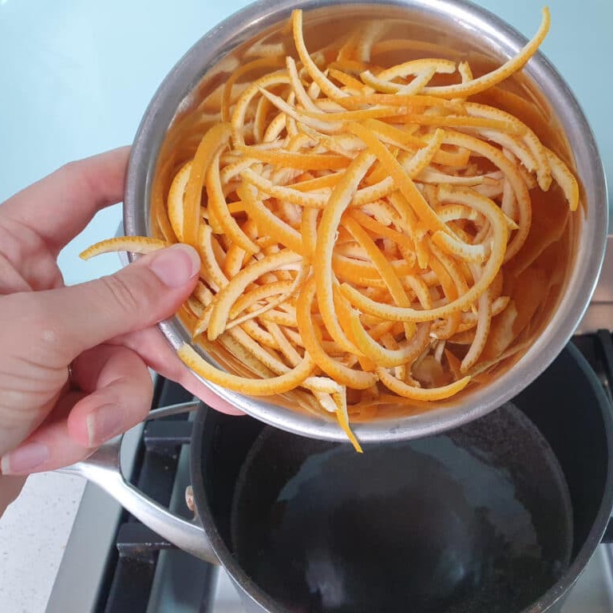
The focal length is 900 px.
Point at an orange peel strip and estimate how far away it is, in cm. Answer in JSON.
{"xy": [330, 241], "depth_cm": 32.3}
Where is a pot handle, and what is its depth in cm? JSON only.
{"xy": [136, 500], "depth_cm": 37.0}
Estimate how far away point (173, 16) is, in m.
0.447
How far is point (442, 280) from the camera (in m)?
0.341
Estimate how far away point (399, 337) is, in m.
0.356
